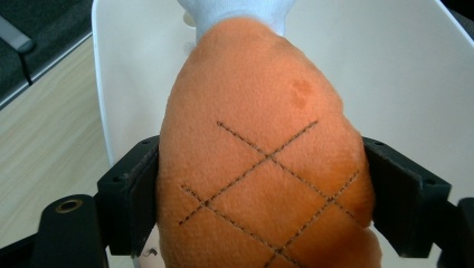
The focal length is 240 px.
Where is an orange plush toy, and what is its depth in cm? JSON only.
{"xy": [263, 168], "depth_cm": 6.8}
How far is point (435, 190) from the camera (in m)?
0.063
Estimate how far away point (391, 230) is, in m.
0.073
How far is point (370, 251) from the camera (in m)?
0.074
